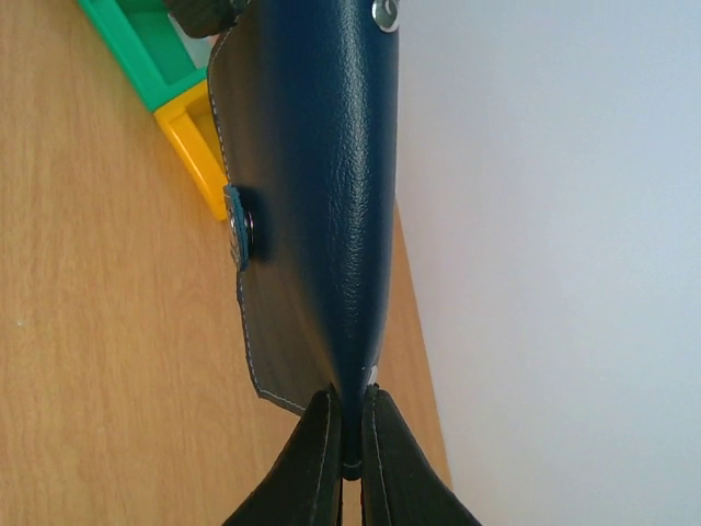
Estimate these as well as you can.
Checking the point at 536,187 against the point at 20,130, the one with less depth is the point at 20,130.
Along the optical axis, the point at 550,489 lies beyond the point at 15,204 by 19 cm.
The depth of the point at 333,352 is 8 cm.
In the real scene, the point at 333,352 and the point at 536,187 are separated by 53 cm, point to point.
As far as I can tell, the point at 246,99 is 10 cm from the camera.
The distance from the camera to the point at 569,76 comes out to 52 cm.
